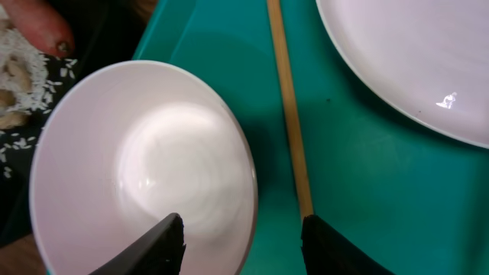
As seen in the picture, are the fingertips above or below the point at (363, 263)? Above
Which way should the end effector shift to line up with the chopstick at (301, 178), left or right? Right
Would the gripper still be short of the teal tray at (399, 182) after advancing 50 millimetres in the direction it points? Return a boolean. False
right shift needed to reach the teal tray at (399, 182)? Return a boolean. True
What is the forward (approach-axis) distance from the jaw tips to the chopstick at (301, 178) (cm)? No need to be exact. 4 centimetres
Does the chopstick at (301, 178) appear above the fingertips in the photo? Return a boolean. True
